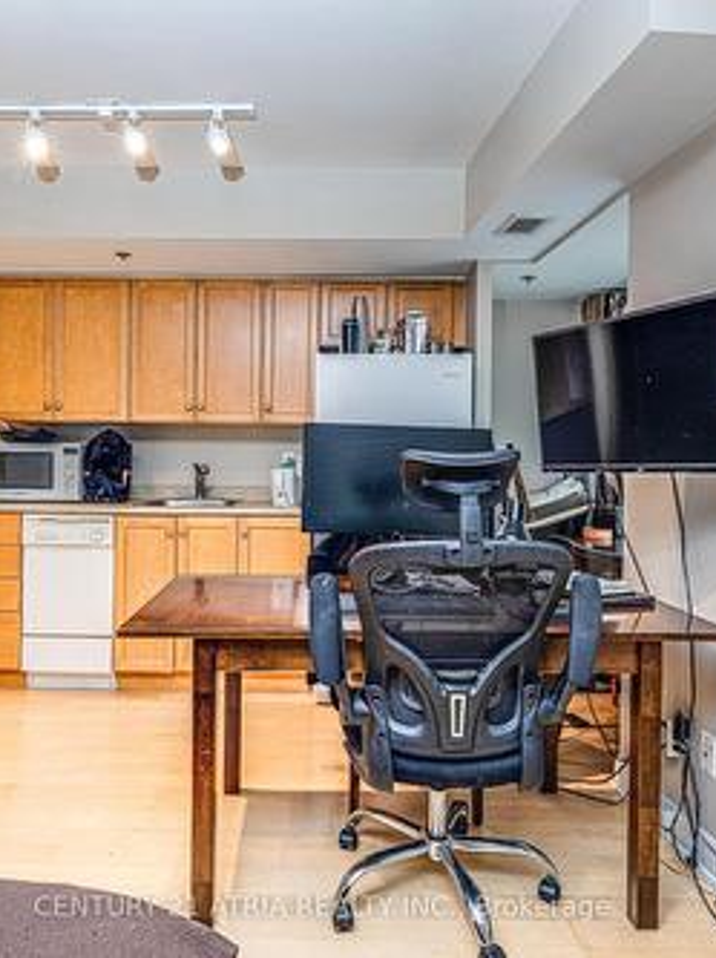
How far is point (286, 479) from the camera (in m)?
4.598
